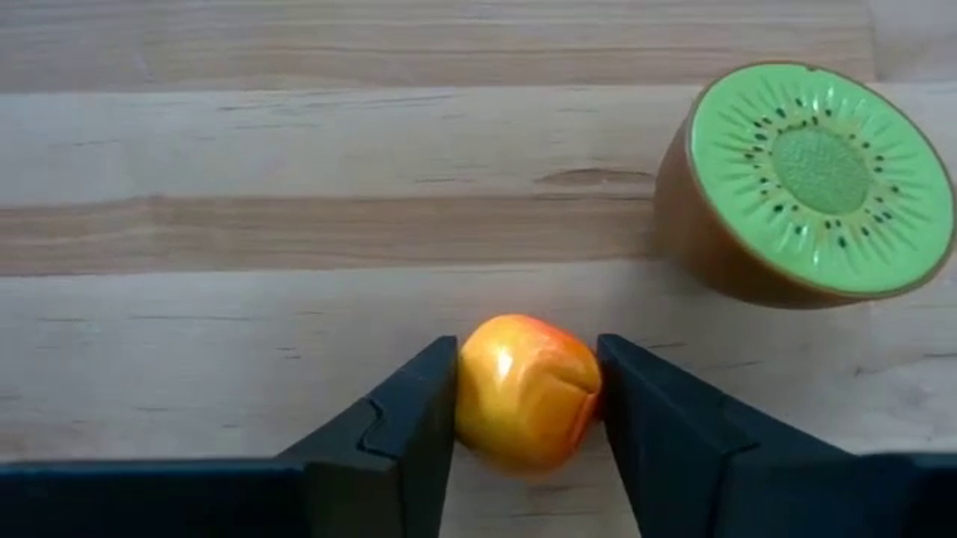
Question: If you reflected this image in a mirror held along its side edge, would the reflection show the small round orange-yellow toy fruit at x=530, y=372 to the right or left of the kiwi?
Answer: right

Question: If the picture were rotated 270 degrees clockwise, would the small round orange-yellow toy fruit at x=530, y=372 appear below or above the kiwi?
Answer: below

